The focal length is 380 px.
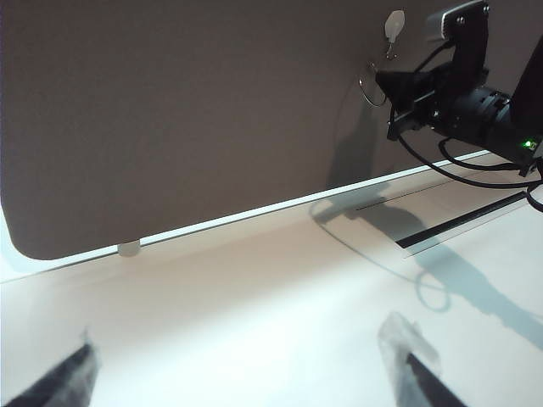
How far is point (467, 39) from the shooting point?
362 millimetres

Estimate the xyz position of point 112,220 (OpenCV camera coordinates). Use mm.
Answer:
(-165, 16, 384)

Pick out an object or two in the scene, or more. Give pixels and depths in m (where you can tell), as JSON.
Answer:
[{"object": "hook", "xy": [394, 25], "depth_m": 0.448}, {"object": "grey partition panel", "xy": [170, 111], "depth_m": 0.349}, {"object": "white counter", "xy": [255, 289], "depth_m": 0.419}, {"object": "hoop", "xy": [369, 85]}]

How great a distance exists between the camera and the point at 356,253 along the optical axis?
498mm

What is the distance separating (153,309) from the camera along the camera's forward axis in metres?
0.37

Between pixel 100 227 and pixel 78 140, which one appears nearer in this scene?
pixel 78 140

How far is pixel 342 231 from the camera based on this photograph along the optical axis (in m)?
0.53

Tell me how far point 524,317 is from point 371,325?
197mm

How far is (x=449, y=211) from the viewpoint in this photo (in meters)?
0.62

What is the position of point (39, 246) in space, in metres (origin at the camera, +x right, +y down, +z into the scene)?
(-0.220, 0.038, 0.356)

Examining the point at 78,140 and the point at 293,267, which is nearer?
the point at 78,140

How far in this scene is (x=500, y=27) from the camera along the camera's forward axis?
0.57 metres

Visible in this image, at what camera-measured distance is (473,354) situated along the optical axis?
0.40 metres

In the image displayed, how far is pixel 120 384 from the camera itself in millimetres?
311

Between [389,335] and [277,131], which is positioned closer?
[389,335]

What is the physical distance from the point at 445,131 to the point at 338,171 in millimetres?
171

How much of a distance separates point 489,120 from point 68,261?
447 mm

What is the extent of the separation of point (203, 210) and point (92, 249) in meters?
0.12
